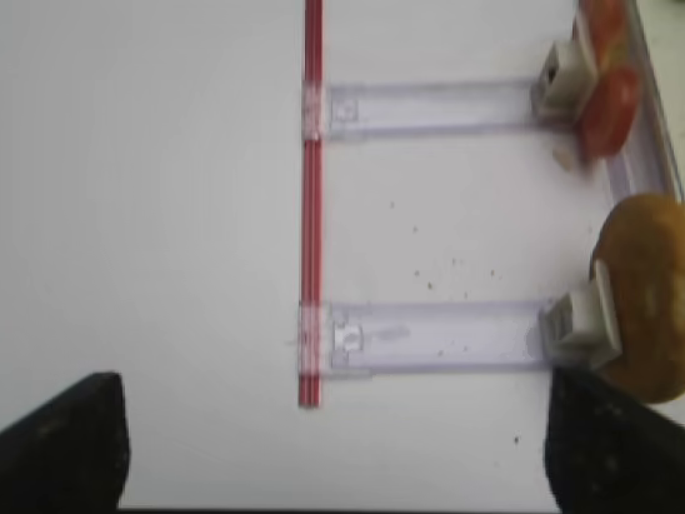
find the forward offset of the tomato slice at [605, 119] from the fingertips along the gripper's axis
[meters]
0.199 meters along the approach axis.
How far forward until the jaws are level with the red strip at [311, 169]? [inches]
Looks like 9.5 inches.
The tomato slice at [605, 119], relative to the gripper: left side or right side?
Right for the tomato slice at [605, 119].
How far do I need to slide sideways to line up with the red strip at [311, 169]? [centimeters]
Best guess: 1.1 centimeters left.
